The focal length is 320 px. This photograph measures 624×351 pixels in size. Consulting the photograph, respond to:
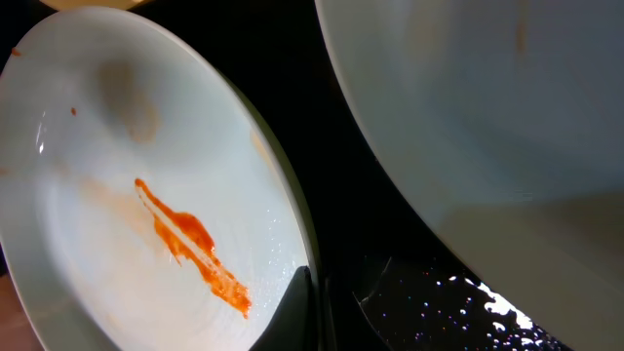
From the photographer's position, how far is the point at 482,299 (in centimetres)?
8.7

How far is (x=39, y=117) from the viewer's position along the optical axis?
15.0 cm

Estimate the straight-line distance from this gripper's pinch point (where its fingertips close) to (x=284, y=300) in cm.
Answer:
2.4

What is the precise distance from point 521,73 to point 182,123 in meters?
0.11

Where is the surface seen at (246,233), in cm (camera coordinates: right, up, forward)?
(-2.2, -2.1, 11.3)

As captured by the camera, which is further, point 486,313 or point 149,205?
point 149,205

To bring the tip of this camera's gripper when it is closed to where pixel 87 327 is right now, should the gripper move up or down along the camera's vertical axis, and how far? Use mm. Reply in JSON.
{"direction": "down", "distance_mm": 42}

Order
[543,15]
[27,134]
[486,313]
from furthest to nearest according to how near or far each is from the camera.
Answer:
1. [27,134]
2. [486,313]
3. [543,15]

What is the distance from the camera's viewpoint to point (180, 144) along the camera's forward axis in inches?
4.74

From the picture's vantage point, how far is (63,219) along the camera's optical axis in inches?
6.29

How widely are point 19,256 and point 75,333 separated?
47 millimetres

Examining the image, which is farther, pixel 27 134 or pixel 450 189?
pixel 27 134

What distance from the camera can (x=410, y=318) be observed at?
99mm

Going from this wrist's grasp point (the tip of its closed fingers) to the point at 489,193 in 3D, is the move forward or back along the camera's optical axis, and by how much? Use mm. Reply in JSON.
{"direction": "back", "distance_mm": 21}

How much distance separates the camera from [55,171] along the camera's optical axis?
0.517 feet

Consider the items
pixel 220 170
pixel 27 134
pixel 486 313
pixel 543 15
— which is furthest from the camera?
pixel 27 134

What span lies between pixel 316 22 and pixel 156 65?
0.208ft

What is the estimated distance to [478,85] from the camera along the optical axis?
0.232ft

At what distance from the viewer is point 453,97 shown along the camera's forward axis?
0.07 metres

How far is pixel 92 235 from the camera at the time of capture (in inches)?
6.10

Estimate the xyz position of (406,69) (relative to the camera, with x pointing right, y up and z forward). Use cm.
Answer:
(2.4, 2.5, 7.7)

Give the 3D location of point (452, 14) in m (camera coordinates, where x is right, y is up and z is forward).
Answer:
(0.034, 0.038, 0.074)

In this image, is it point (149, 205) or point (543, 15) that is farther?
point (149, 205)

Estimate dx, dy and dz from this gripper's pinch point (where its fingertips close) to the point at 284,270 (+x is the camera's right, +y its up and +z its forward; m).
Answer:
(-0.008, 0.003, 0.011)

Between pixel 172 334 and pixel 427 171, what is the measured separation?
5.16 inches

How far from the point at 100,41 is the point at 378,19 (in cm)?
10.8

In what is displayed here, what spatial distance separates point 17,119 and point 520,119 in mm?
201
